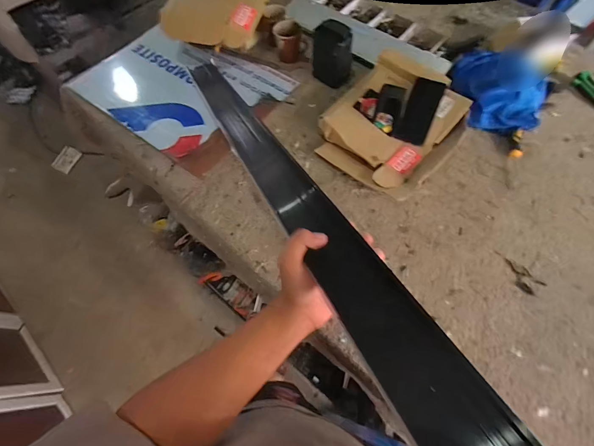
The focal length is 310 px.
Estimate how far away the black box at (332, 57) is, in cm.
81.6
